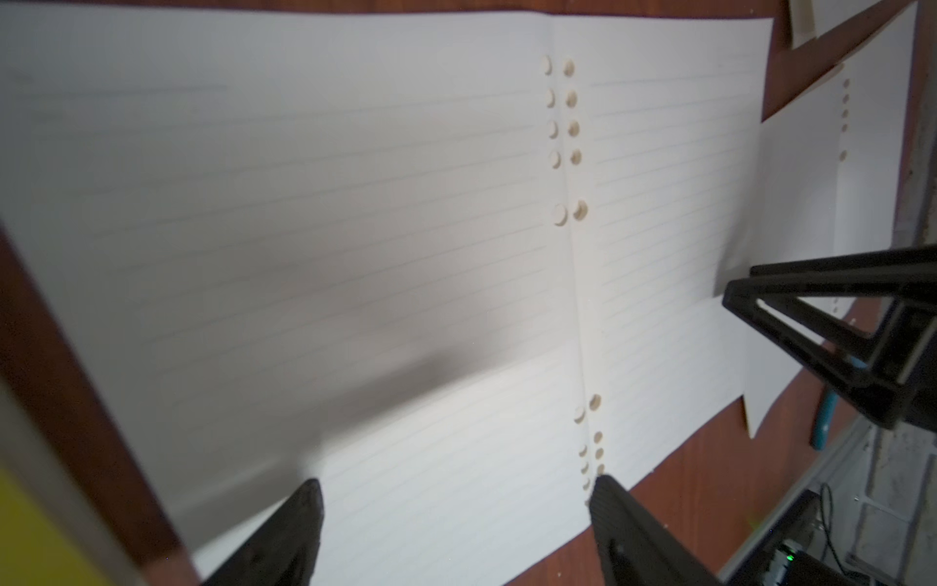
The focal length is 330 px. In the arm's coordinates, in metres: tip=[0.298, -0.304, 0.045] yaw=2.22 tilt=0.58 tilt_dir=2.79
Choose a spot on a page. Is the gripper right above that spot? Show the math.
Page: at (284, 190)
Going straight down, the gripper lands at: (426, 434)
Gap right in the image ~ -0.039 m
Gap up in the image ~ 0.078 m
Image right, in the arm's axes = (cos(yaw), sin(yaw)) = (cos(2.22), sin(2.22)) = (-0.605, 0.797)
Image up, in the arm's axes = (-sin(yaw), cos(yaw)) = (-0.797, -0.605)
Move = gap right * image right + gap up * image up = -0.039 * (-0.605, 0.797) + 0.078 * (-0.797, -0.605) = (-0.039, -0.078) m
Target = tip + move = (0.298, -0.304) + (-0.039, -0.078) = (0.259, -0.382) m
Distance to move = sqrt((-0.039)**2 + (-0.078)**2) = 0.087 m
Lined up (within 0.02 m)? 0.087 >= 0.02, so no
